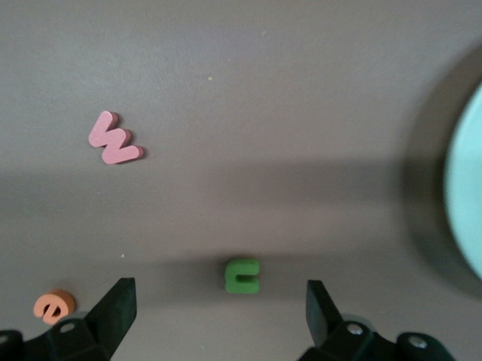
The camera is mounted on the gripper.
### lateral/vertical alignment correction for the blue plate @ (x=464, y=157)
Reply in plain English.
Aligning the claw with the blue plate @ (x=464, y=157) in the end effector's frame takes 0.147 meters right and 0.073 meters up.

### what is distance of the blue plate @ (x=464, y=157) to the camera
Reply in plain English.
The blue plate @ (x=464, y=157) is at a depth of 0.177 meters.

